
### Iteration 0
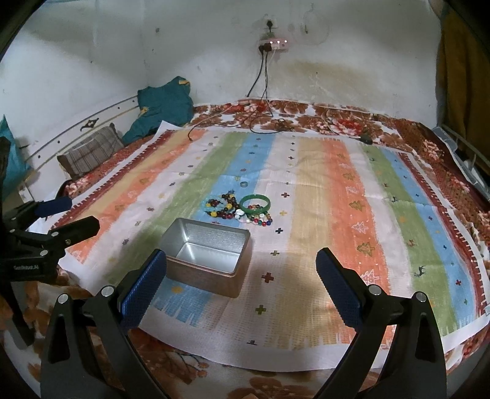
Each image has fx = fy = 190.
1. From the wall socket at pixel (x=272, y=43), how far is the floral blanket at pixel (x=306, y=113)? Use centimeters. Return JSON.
{"value_cm": 46.0}

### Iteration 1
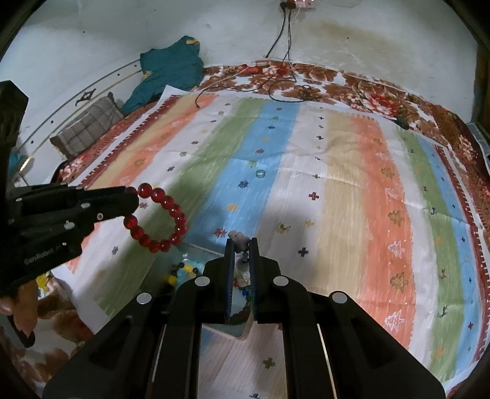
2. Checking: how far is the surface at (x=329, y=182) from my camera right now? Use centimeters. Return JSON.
{"value_cm": 36.0}
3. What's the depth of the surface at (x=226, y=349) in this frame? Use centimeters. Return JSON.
{"value_cm": 18.8}
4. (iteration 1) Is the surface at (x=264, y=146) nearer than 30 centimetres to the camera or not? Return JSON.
{"value": false}
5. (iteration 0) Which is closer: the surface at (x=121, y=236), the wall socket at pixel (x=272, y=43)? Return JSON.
{"value": "surface at (x=121, y=236)"}
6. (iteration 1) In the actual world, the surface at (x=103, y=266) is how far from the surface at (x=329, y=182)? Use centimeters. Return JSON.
{"value_cm": 48.5}
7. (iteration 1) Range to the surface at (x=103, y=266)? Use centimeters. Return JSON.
{"value_cm": 27.3}
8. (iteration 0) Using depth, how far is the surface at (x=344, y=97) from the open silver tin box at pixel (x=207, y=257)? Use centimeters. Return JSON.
{"value_cm": 112.1}
